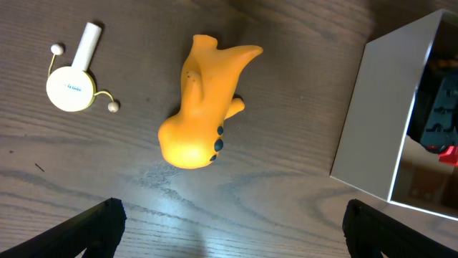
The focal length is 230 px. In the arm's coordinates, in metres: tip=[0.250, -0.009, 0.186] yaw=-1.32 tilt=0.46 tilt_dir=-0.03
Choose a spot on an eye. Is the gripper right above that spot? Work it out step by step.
Eye: at (218, 143)
Going straight down, the gripper lands at: (210, 160)
Gap right in the picture ≈ 0.008 m
Gap up in the picture ≈ 0.018 m
Picture right, in the arm's axes = (cos(yaw), sin(yaw)) = (cos(-1.32), sin(-1.32)) = (0.248, -0.969)
Picture up, in the arm's axes = (-sin(yaw), cos(yaw)) = (0.969, 0.248)
Move = gap right · picture right + gap up · picture up = 0.008 · (0.248, -0.969) + 0.018 · (0.969, 0.248) = (0.019, -0.003) m
Target = tip + move = (0.250, -0.009) + (0.019, -0.003) = (0.269, -0.012) m
Length of the move = √(0.019² + (-0.003)²) = 0.019 m
Lined up (within 0.02 m)? 0.019 < 0.02, so yes
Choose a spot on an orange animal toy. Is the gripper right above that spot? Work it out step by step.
Orange animal toy: at (191, 130)
Going straight down, the gripper lands at: (210, 160)
Gap right in the picture ≈ -0.019 m
Gap up in the picture ≈ 0.032 m
Picture right, in the arm's axes = (cos(yaw), sin(yaw)) = (cos(-1.32), sin(-1.32)) = (0.248, -0.969)
Picture up, in the arm's axes = (-sin(yaw), cos(yaw)) = (0.969, 0.248)
Move = gap right · picture right + gap up · picture up = -0.019 · (0.248, -0.969) + 0.032 · (0.969, 0.248) = (0.026, 0.026) m
Target = tip + move = (0.250, -0.009) + (0.026, 0.026) = (0.276, 0.017) m
Length of the move = √(0.026² + 0.026²) = 0.037 m
Lined up (within 0.02 m)? 0.037 ≥ 0.02, so no
